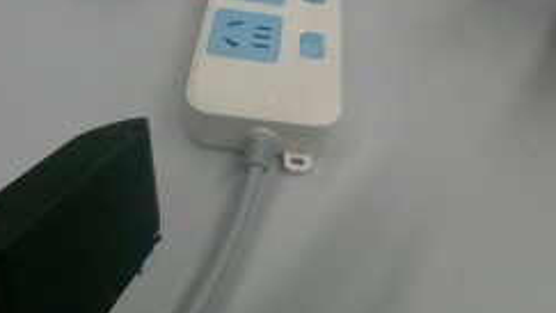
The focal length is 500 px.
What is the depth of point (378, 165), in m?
0.25
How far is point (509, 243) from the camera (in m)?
0.23
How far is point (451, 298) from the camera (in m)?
0.21
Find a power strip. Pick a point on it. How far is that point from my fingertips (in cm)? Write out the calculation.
Where the fingertips would meet: at (390, 131), depth ≈ 11.2 cm
Power strip: at (266, 71), depth ≈ 23.2 cm
Ahead = object depth - fingertip depth = 23.2 - 11.2 = 12.0 cm
Right of the fingertips ≈ -4.6 cm
Down from the fingertips ≈ -2.1 cm
Distance = sqrt(ahead^2 + right^2 + down^2) = sqrt(12.0^2 + (-4.6)^2 + (-2.1)^2) = 13.0 cm
